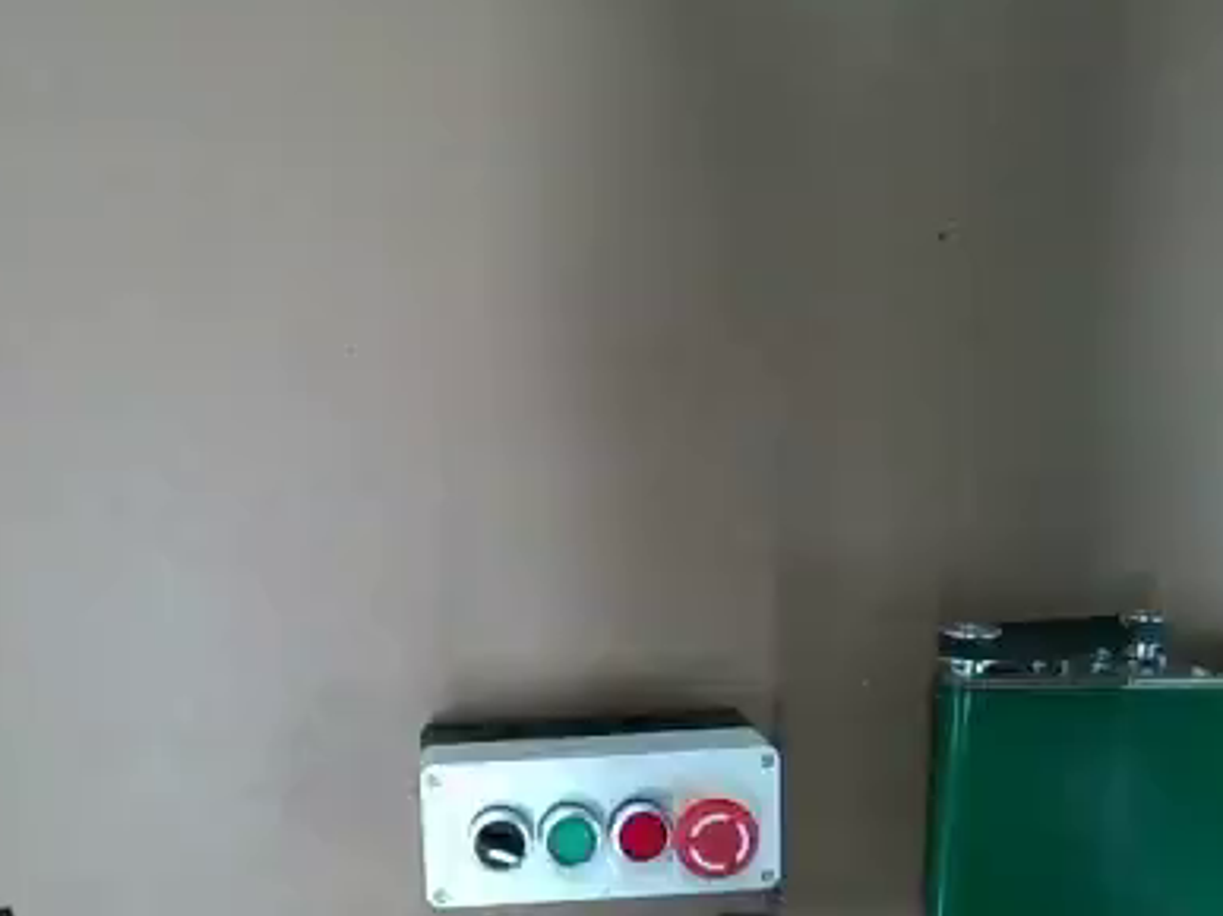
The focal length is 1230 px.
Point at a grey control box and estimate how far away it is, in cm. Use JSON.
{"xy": [598, 807], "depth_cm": 57.7}
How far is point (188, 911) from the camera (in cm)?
65.3
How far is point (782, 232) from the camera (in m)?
0.610
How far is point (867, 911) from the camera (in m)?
0.658
